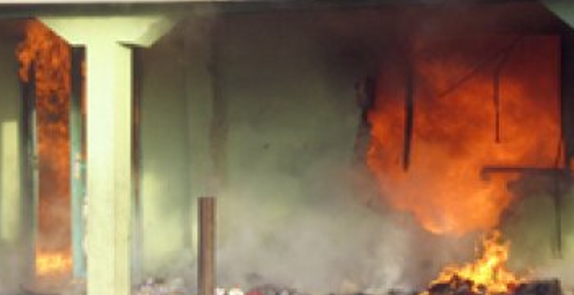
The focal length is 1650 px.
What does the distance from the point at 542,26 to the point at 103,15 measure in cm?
427

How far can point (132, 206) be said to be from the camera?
16.5m

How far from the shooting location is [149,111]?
16563 millimetres

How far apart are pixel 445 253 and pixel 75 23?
4452 mm

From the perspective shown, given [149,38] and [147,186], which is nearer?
[149,38]

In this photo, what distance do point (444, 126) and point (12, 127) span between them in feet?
14.7

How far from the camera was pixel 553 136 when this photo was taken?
50.4ft

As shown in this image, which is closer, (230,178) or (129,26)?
(129,26)

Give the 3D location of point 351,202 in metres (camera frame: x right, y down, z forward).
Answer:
(0.62, 0.54, 16.00)

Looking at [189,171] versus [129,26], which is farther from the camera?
[189,171]

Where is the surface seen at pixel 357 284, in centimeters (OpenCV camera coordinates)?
(67, 130, 1578)

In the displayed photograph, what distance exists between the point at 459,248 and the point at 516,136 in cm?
120

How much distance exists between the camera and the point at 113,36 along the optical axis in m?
13.4

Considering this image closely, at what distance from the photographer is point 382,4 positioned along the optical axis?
42.9ft

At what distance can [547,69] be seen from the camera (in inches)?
602

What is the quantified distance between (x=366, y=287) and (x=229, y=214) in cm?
158

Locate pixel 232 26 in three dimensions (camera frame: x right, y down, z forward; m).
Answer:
(-0.54, -1.18, 16.21)

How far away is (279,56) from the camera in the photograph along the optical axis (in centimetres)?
1617

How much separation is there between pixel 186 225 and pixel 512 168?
10.7ft

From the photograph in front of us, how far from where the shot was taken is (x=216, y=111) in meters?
16.3

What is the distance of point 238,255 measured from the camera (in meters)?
16.2
